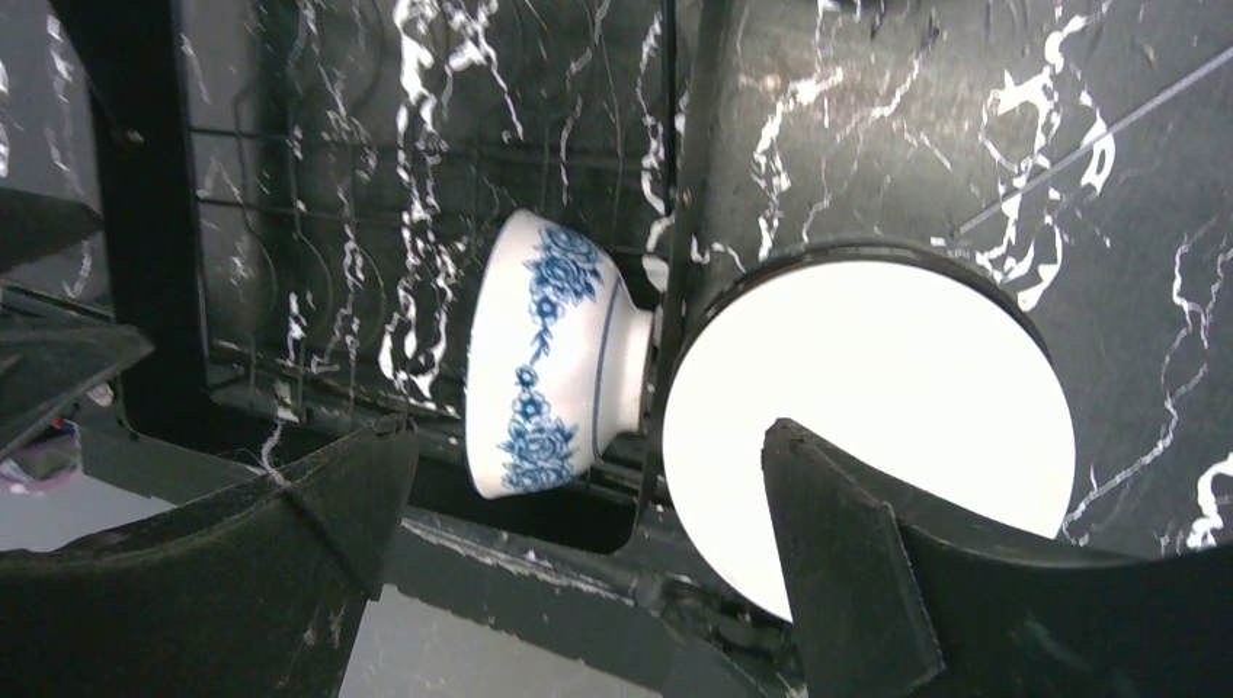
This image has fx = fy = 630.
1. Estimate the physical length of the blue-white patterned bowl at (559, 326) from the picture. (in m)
roughly 0.098 metres
